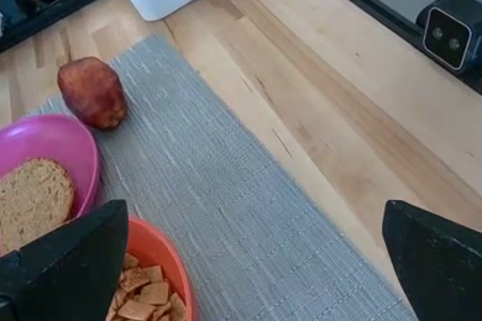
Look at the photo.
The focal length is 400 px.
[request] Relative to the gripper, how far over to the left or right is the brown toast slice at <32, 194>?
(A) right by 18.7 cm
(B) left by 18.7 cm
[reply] (B) left by 18.7 cm
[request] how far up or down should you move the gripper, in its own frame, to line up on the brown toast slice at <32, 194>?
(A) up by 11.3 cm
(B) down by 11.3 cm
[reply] (B) down by 11.3 cm
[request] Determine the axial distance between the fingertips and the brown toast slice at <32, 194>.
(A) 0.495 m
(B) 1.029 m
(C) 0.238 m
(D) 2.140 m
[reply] (C) 0.238 m
